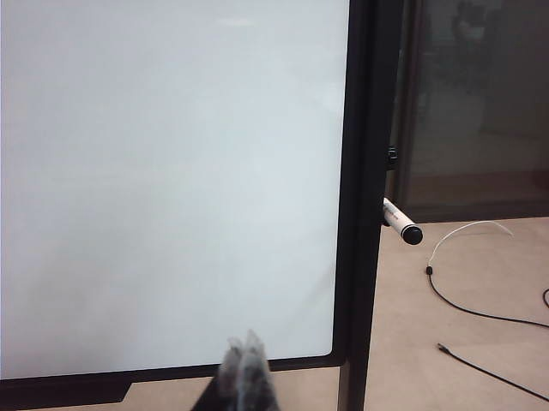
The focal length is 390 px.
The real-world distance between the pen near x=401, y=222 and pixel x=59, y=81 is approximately 284 millimeters.
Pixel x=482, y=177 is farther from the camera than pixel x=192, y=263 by 1693 millimeters.
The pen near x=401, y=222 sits 314 millimeters from the camera.
